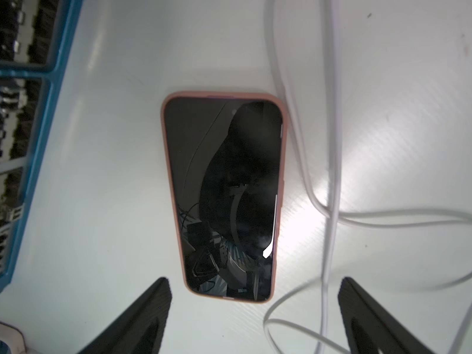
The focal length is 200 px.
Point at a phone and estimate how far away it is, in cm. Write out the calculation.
Pixel: (222, 195)
Endpoints: (214, 297), (226, 92)
Size in pixels = √((226 − 214)² + (297 − 92)²) = 205 px
Real size ≈ 15.3 cm
Distance from the camera = focal length × real size ÷ size in pixels = 200 × 15.3 ÷ 205 = 14.9 cm
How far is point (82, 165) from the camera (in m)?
0.15
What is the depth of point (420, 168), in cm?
12.2
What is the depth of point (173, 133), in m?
0.13
